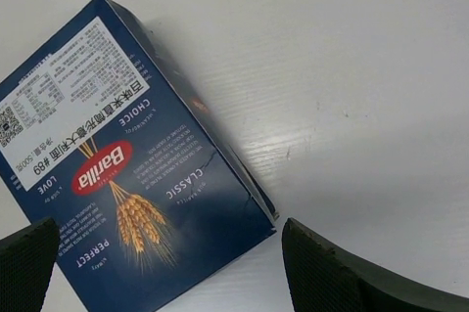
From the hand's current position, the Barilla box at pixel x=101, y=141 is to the left.
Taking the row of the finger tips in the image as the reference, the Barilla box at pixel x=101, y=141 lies above it.
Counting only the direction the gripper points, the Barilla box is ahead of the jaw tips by 97 millimetres.
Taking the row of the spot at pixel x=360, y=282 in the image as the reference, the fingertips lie above it.
